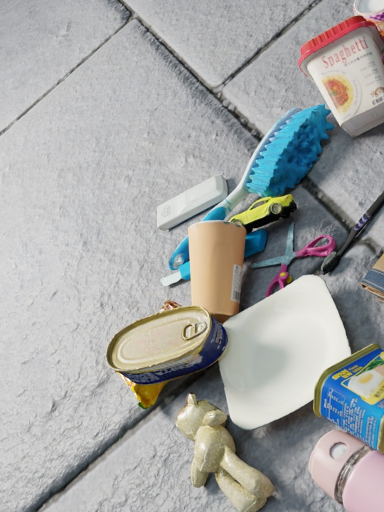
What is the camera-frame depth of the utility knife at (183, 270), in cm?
93.0
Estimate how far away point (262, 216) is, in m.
0.882
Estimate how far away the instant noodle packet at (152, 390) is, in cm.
86.7
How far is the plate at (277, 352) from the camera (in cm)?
76.6
